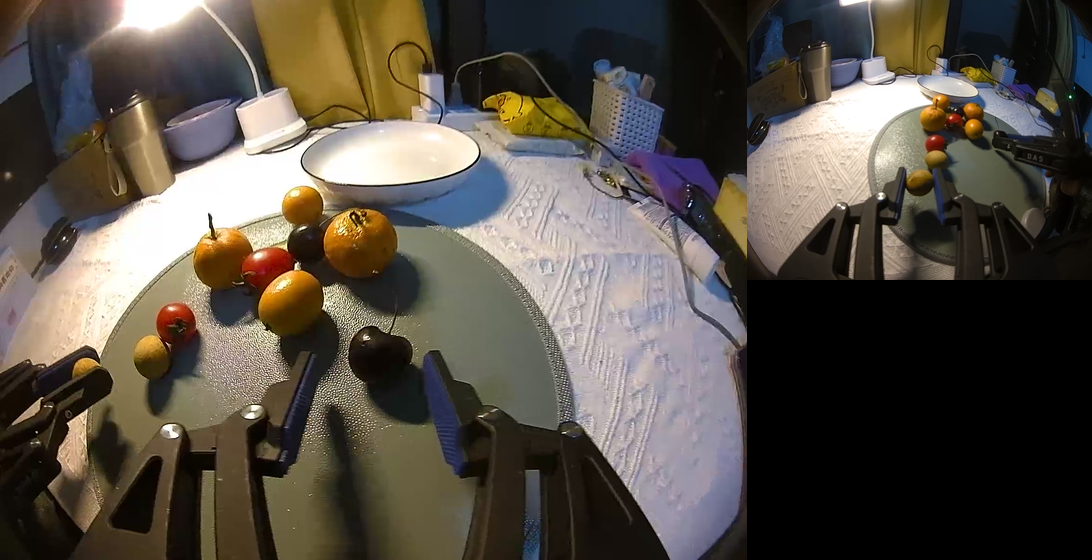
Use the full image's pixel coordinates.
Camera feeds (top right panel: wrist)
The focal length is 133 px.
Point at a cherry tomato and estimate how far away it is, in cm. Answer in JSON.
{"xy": [935, 142], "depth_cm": 16.9}
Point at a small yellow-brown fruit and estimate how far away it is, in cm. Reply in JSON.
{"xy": [919, 182], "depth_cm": 10.1}
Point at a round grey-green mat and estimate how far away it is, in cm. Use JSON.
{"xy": [898, 138], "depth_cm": 20.3}
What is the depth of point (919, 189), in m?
0.101
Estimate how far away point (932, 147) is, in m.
0.168
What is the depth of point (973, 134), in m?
0.199
